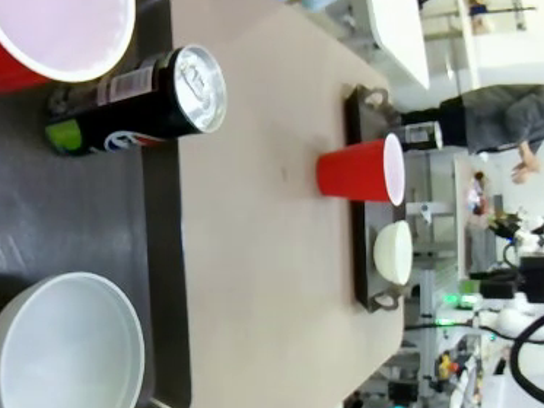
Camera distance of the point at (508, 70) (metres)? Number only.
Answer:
4.071
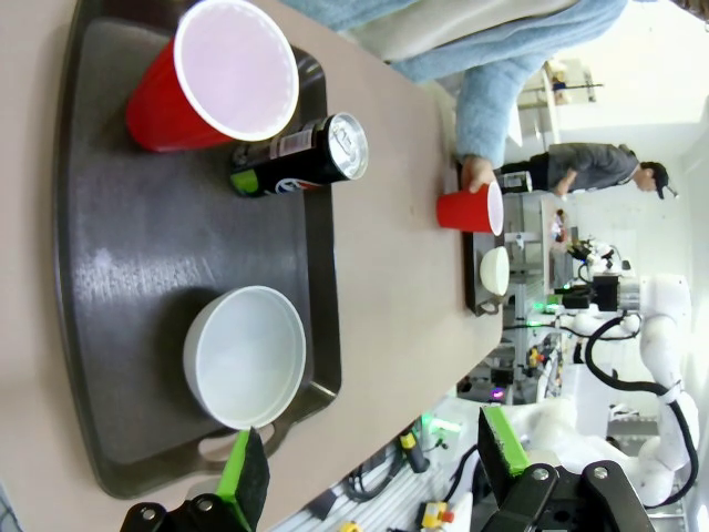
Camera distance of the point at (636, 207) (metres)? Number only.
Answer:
3.627
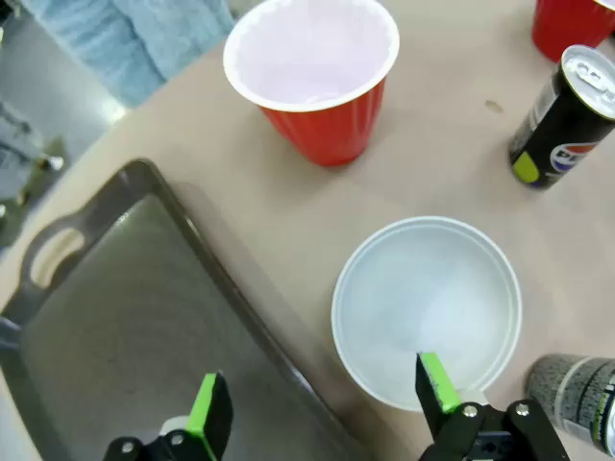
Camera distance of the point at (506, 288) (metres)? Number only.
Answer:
0.193
